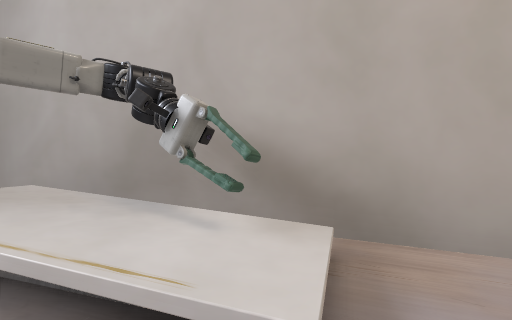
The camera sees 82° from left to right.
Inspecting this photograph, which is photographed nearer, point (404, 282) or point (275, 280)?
point (275, 280)

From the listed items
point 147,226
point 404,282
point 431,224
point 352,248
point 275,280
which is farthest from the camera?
point 431,224

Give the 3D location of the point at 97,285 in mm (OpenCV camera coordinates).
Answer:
(-142, 112, 266)

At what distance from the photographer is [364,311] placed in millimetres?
378

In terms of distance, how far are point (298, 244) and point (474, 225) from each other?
0.61 m

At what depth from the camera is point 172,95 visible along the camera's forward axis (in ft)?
1.74

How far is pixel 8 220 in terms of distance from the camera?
0.42m

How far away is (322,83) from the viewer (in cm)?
86.5

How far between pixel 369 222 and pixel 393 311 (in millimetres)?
469

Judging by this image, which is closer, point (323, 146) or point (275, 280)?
point (275, 280)

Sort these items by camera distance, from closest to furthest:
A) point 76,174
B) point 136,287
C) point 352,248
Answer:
point 136,287 → point 352,248 → point 76,174

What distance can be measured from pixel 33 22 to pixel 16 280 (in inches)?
47.04

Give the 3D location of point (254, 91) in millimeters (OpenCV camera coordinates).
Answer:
(-5, -213, 925)

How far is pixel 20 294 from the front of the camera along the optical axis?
0.38m

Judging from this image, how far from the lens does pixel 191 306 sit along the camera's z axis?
23.9cm

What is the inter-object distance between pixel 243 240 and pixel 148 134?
75.2 cm

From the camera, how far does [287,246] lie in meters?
0.40

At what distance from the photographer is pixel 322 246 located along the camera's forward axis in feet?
1.33

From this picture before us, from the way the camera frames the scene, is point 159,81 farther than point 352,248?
No

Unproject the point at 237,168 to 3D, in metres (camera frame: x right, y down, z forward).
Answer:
(-0.059, 0.027, 0.942)

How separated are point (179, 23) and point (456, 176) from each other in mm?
953

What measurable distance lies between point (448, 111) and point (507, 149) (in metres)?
0.16

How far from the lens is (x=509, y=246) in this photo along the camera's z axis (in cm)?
73.5
